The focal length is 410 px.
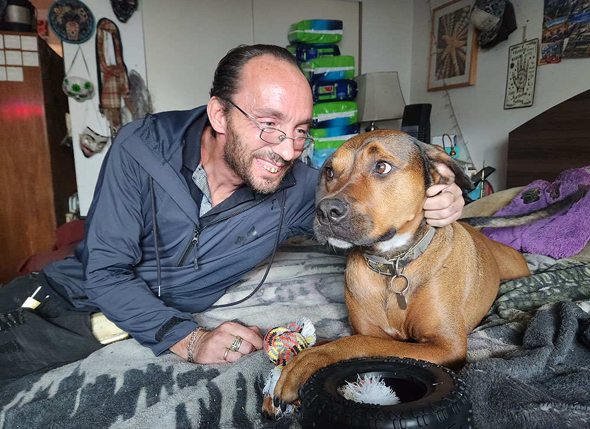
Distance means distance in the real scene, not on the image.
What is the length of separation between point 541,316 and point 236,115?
1466 mm

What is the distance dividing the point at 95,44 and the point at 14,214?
2.23m

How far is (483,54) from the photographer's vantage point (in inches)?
181

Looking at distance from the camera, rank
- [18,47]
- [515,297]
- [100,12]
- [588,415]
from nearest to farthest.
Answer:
[588,415]
[515,297]
[18,47]
[100,12]

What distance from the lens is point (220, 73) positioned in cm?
205

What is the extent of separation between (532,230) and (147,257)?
226 cm

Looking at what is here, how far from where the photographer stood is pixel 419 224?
1.58m

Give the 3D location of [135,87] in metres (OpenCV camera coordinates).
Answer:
(-2.04, -1.63, 5.30)

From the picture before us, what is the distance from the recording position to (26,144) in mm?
4328

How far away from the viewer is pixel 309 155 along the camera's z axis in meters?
5.59

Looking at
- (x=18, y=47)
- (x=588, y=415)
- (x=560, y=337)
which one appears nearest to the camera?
(x=588, y=415)

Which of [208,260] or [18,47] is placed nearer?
[208,260]

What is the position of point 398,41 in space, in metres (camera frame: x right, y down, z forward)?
(1.54, -2.57, 6.16)

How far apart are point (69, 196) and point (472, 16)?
5.09 m

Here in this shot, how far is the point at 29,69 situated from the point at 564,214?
16.2 feet

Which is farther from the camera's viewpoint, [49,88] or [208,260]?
[49,88]

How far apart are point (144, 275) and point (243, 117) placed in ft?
2.87

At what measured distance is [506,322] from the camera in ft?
5.57

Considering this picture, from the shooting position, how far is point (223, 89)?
196cm

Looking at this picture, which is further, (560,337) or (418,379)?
(560,337)

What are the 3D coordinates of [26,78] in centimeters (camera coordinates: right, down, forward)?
(-276, -140, 427)

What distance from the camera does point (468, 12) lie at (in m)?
4.76

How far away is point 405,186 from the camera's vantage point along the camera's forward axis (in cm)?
151
